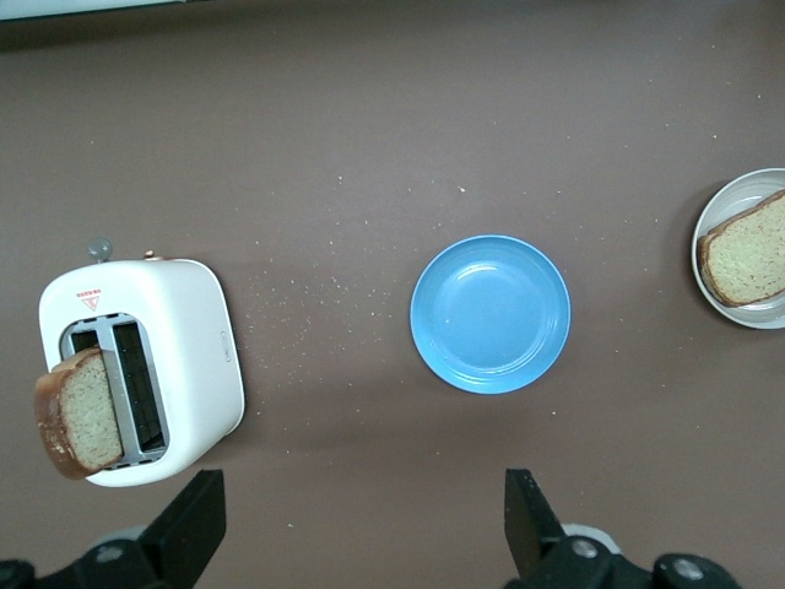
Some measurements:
Q: Which direction in the picture, left or right, would the toaster travel if it were pushed directly toward the gripper?
A) right
B) left
A: A)
Q: Is the toaster more or less of a hazard to an arm working on the right side of the view than to one on the left?
A) more
B) less
A: B)
